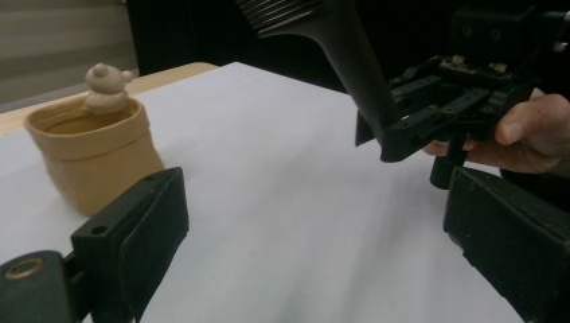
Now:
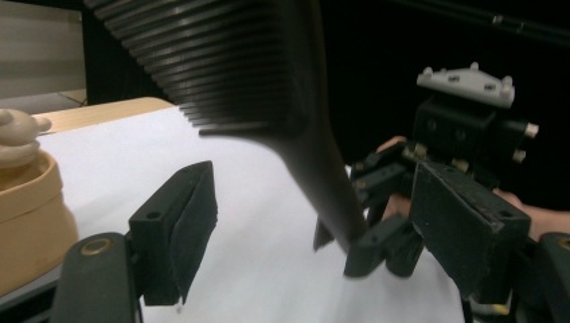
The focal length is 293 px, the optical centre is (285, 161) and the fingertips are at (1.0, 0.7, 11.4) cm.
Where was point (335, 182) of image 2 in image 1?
[362, 62]
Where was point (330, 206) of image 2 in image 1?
[363, 91]
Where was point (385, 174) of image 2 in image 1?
[421, 83]
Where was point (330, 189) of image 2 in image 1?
[358, 68]
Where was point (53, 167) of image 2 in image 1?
[141, 109]
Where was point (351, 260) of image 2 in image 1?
[385, 146]
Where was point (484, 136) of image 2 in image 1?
[521, 32]
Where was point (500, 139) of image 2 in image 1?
[538, 31]
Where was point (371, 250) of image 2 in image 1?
[403, 134]
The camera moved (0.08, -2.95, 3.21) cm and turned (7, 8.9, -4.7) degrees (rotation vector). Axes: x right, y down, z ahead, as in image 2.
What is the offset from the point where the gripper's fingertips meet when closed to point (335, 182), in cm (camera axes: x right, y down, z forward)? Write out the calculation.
Match in image 1: (362, 62)
Lens distortion: small
With the camera's turn undone = (362, 62) rotated by (-7, -8.9, 4.7) degrees = (319, 107)
Disparity in y = 107 - 182 = -75 px
Pixels from centre = 107 - 161 = -54 px
Depth = (focal length · move down - pixels from centre · move ahead) / disparity = (293 · (-2.95) - (-54) · 3.21) / (-75) = (-864.35 - (-173.34)) / (-75) = -691.01 / (-75) = 9.2 cm
Right of the camera = (x - centre x) · depth / focal length = (335 - 285) · 9.2 / 293 = 1.6 cm
Down from the camera = (y - centre y) · depth / focal length = (182 - 161) · 9.2 / 293 = 0.7 cm
Offset = (right, down, depth) - fingertips = (1.6, 0.7, 9.2) - (1.0, 0.7, 11.4) = (0.6, 0.0, -2.2) cm
If I closed now, would that point be between the fingertips? yes
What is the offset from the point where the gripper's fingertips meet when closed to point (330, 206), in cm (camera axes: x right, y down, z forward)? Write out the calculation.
Match in image 1: (363, 91)
Lens distortion: small
With the camera's turn undone = (363, 91) rotated by (-7, -8.9, 4.7) degrees = (319, 134)
Disparity in y = 134 - 206 = -72 px
Pixels from centre = 134 - 161 = -27 px
Depth = (focal length · move down - pixels from centre · move ahead) / disparity = (293 · (-2.95) - (-27) · 3.21) / (-72) = (-864.35 - (-86.67)) / (-72) = -777.68 / (-72) = 10.8 cm
Right of the camera = (x - centre x) · depth / focal length = (330 - 285) · 10.8 / 293 = 1.7 cm
Down from the camera = (y - centre y) · depth / focal length = (206 - 161) · 10.8 / 293 = 1.7 cm
Offset = (right, down, depth) - fingertips = (1.7, 1.7, 10.8) - (1.0, 0.7, 11.4) = (0.7, 1.0, -0.6) cm
If I closed now, would that point be between the fingertips? yes
